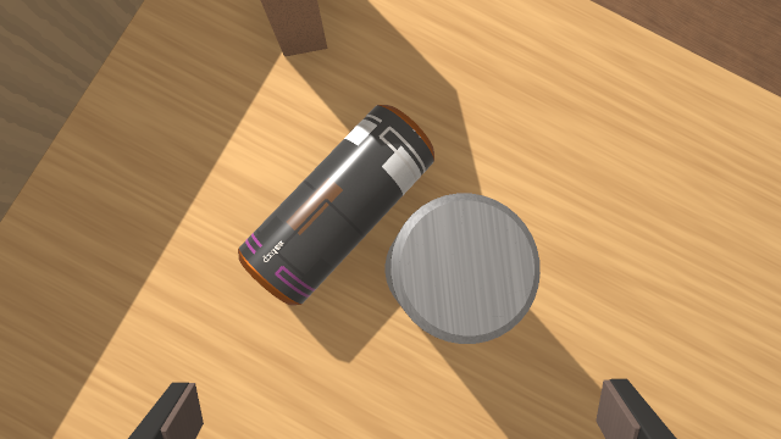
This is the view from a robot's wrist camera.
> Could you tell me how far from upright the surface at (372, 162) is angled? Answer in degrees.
Around 86 degrees.
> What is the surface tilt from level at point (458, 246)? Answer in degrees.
Around 0 degrees.
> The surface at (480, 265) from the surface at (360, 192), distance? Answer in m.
Around 0.10 metres.
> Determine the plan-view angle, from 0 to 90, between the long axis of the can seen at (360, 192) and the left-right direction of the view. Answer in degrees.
Around 48 degrees.
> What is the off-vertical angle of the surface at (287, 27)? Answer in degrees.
Around 0 degrees.
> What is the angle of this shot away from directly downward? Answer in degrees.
Around 7 degrees.
